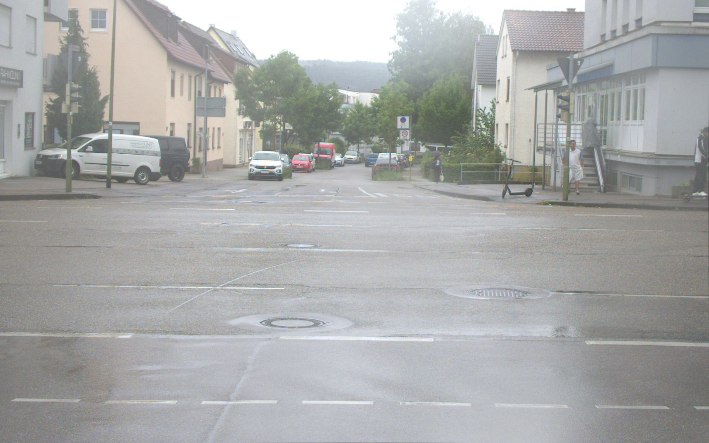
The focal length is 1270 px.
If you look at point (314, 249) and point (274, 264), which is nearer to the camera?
point (274, 264)

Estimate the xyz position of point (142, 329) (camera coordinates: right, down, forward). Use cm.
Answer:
(-217, 116, 1307)

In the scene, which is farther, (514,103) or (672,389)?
(514,103)

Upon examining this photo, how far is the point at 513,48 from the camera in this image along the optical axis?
79419 millimetres

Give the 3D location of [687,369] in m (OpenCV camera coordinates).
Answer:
(2.91, 1.32, 10.97)

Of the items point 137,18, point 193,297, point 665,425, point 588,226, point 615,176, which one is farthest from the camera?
point 137,18

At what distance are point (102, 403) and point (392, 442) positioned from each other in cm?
244

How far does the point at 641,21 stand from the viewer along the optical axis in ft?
135

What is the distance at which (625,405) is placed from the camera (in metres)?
9.46

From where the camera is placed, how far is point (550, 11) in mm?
77641

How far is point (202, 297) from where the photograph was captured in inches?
597

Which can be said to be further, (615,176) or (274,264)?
(615,176)

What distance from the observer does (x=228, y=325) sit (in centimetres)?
1329

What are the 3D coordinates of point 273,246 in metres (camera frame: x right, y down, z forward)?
(-1.31, 0.48, 20.99)

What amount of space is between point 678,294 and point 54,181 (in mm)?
28074

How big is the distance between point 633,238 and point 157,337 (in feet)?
41.4

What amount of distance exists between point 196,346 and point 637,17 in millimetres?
33146

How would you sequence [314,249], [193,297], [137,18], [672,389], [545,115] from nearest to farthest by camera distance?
[672,389]
[193,297]
[314,249]
[137,18]
[545,115]

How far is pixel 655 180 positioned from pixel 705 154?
6.60 m

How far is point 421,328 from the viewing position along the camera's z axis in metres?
13.3

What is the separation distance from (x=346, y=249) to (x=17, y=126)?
2566 centimetres

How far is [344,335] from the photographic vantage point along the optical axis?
13.0 meters

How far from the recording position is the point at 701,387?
10035 millimetres
